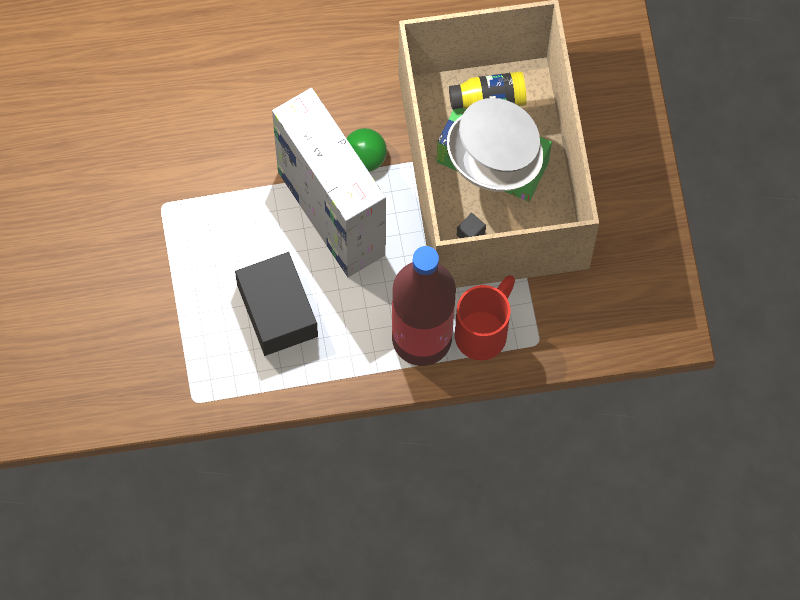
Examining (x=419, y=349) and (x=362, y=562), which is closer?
(x=419, y=349)

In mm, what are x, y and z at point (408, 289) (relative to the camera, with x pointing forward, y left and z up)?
(3344, -10, 12)

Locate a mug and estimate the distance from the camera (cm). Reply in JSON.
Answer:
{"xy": [483, 320], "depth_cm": 356.2}

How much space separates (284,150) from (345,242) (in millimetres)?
143

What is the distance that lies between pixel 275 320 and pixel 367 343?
0.420 feet

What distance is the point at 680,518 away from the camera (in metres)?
4.17

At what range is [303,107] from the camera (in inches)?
134.99

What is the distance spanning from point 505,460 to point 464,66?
758 millimetres

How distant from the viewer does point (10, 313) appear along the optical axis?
356.5 centimetres

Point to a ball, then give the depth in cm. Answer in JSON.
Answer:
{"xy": [368, 147], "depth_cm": 357.9}

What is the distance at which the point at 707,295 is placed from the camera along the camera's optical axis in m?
4.28

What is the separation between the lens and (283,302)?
351.1cm

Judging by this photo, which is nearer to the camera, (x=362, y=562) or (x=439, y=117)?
(x=439, y=117)

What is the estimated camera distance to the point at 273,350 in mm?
3540

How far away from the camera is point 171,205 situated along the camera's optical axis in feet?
11.85

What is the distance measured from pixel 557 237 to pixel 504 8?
30.0cm

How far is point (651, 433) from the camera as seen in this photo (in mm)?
4206

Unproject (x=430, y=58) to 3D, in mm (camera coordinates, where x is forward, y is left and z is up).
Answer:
(3623, -39, 310)
